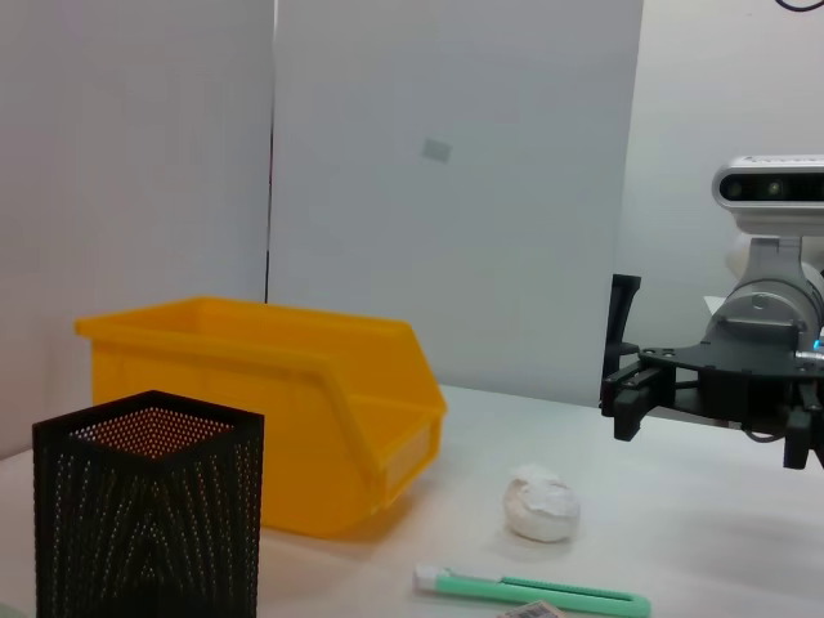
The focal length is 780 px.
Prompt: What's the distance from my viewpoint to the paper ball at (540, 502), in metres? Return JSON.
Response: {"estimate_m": 0.515}

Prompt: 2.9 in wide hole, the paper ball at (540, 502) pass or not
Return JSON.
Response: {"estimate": true}

